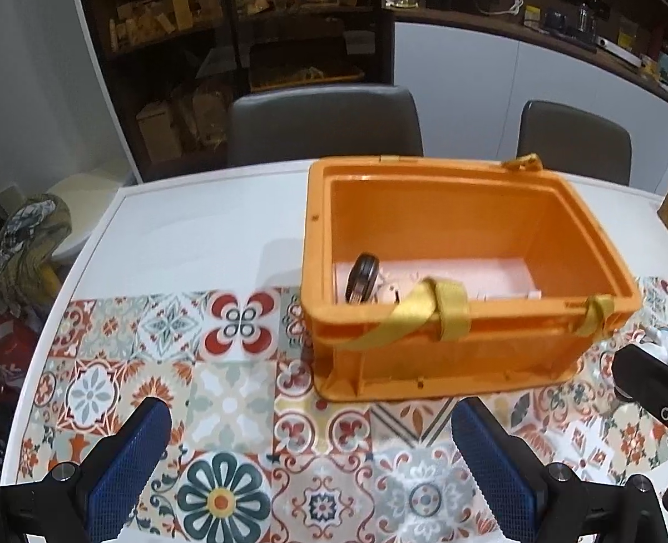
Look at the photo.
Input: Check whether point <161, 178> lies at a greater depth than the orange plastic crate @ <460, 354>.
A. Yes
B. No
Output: A.
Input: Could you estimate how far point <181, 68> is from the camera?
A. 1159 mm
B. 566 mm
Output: A.
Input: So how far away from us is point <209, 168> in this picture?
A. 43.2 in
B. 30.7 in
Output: A.
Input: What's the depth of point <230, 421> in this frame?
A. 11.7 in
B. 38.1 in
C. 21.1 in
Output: A.
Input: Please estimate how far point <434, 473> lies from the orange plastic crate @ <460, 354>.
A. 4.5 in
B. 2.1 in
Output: A.
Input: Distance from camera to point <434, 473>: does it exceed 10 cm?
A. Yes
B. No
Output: A.
